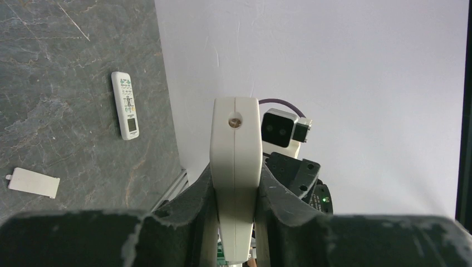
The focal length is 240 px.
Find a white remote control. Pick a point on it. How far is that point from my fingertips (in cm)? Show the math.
Where the fingertips would meet: at (236, 164), depth ≈ 14.9 cm
White remote control: at (120, 77), depth ≈ 45.6 cm
Forward = object depth − fingertip depth = 45.6 − 14.9 = 30.7 cm
Right of the fingertips ≈ -22.6 cm
Down from the fingertips ≈ -12.7 cm
Distance = √(forward² + right² + down²) = √(30.7² + (-22.6)² + (-12.7)²) = 40.2 cm
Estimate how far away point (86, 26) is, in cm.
40.2
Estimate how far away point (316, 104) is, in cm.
78.7
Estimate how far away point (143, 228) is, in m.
0.04
